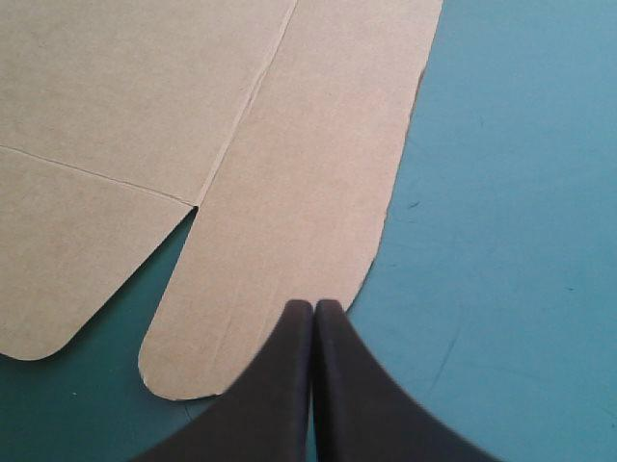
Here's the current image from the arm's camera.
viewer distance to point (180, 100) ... 0.27 meters
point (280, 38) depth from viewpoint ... 0.29 meters
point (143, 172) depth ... 0.25 meters
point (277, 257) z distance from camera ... 0.23 meters
